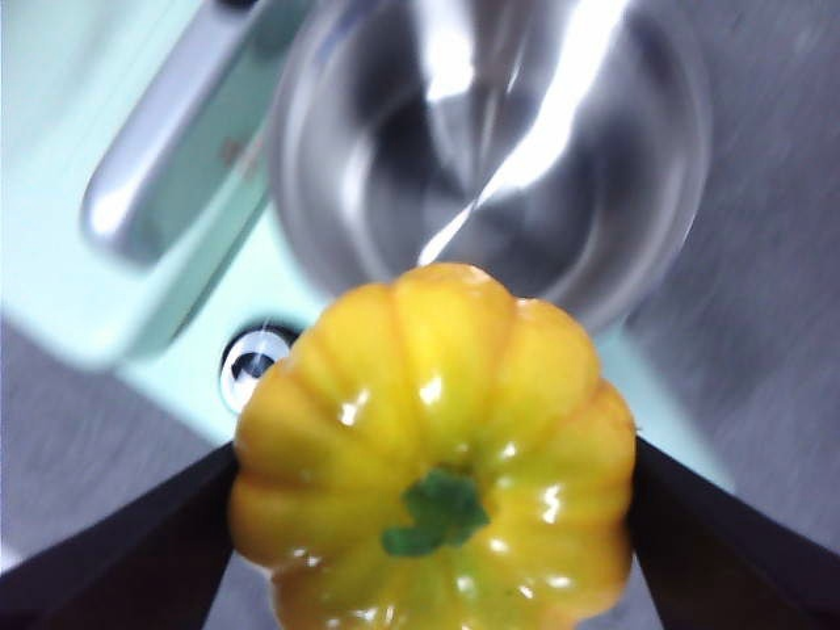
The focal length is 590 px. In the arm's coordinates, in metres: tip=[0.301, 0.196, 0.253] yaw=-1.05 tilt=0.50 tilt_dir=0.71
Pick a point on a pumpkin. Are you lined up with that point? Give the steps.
Pumpkin: pixel (433, 454)
Spot straight below the gripper: (435, 455)
Offset right in the picture ≈ 0.002 m
Offset up in the picture ≈ 0.003 m
Picture right, in the arm's axes = (cos(yaw), sin(yaw)) = (cos(-1.05), sin(-1.05)) = (0.498, -0.867)
Picture up, in the arm's axes = (-sin(yaw), cos(yaw)) = (0.867, 0.498)
Move = offset right × picture right + offset up × picture up = 0.002 × (0.498, -0.867) + 0.003 × (0.867, 0.498) = (0.004, 0.000) m
Target = tip + move = (0.301, 0.196) + (0.004, 0.000) = (0.305, 0.196) m
Length of the move = √(0.004² + 0.000²) = 0.004 m
Lined up (within 0.02 m)? 0.004 < 0.02, so yes
